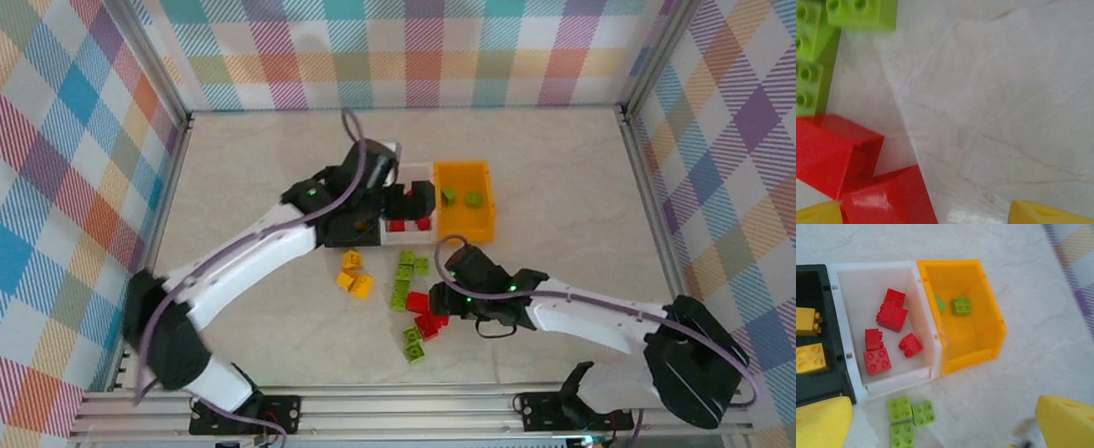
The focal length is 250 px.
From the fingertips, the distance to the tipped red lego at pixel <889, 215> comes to 1.0 inches.
